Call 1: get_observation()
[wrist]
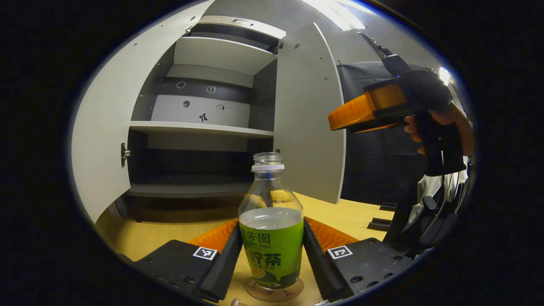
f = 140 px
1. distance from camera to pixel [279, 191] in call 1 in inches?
4.4 inches.
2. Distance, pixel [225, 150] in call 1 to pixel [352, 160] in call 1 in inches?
35.2 inches.
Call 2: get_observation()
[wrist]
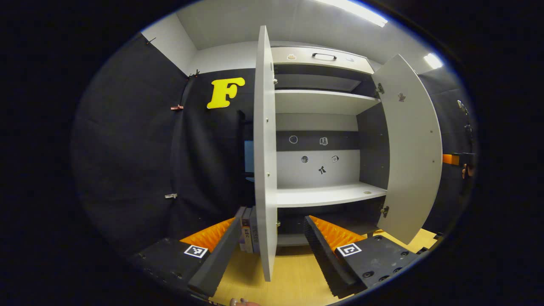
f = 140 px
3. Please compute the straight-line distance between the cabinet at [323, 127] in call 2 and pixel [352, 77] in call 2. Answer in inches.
14.5 inches.
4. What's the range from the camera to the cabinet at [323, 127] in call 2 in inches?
27.6 inches.
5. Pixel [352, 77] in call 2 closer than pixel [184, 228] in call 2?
Yes.
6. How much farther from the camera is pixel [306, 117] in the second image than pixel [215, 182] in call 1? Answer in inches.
10.9 inches.
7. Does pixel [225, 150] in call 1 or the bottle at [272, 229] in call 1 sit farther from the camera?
Pixel [225, 150] in call 1.
